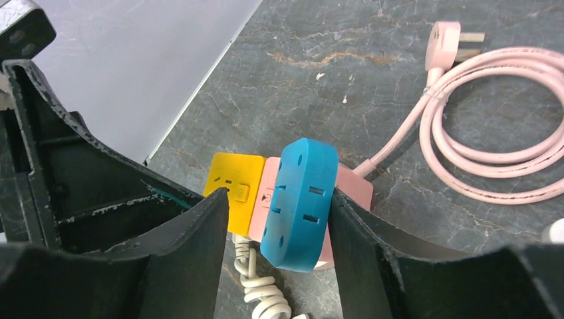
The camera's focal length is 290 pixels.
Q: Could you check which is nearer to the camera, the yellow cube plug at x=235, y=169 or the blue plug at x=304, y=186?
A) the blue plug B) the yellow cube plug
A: A
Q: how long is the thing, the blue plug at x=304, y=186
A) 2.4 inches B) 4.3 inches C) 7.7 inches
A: A
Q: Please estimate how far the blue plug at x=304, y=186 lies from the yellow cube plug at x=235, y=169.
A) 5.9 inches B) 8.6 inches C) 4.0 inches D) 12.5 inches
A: C
